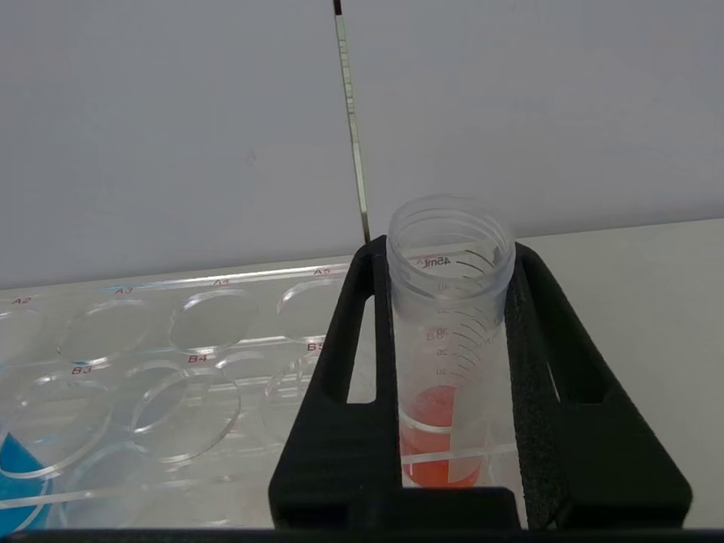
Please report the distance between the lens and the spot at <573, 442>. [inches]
Its depth is about 2.7 inches.
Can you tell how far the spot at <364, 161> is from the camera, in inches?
Depth: 10.8 inches.
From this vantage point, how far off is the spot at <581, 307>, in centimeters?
It's about 26.5 centimeters away.
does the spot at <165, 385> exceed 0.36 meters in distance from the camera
No
